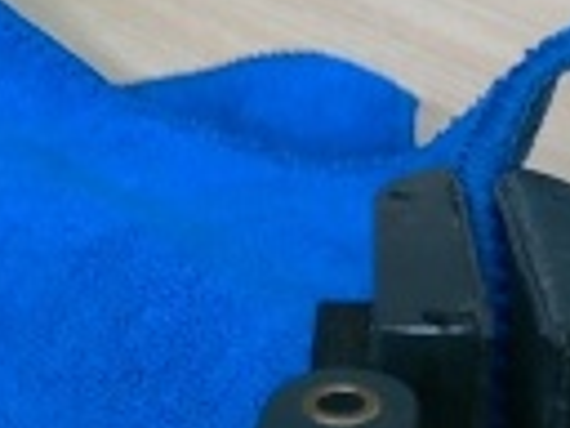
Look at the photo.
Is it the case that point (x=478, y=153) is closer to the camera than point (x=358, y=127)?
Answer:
Yes.
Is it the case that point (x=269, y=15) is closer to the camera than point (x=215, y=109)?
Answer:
No.
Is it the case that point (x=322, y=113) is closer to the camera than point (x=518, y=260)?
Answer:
No.
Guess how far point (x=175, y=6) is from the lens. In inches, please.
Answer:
The depth is 10.9 inches.
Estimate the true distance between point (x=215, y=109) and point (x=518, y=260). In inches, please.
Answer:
About 6.0 inches apart.
